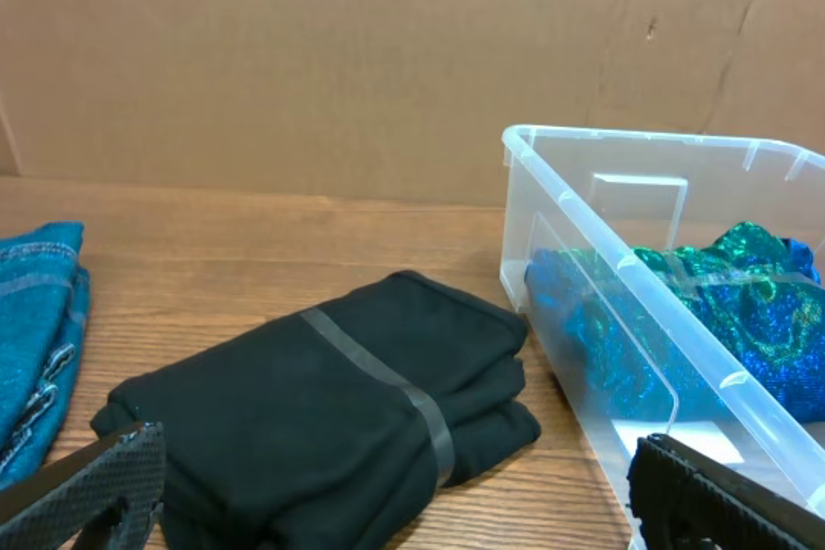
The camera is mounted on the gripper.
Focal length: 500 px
> In image coordinates, is the end effector's position left of the sparkly blue garment at 802,336?
A. Yes
B. No
A
> When the sparkly blue garment at 802,336 is moved to the container at 616,190, does it go right or left in the photo?
A. right
B. left
B
> To drag the sparkly blue garment at 802,336 across to the container at 616,190, does it go up or down in the image?
A. up
B. down
A
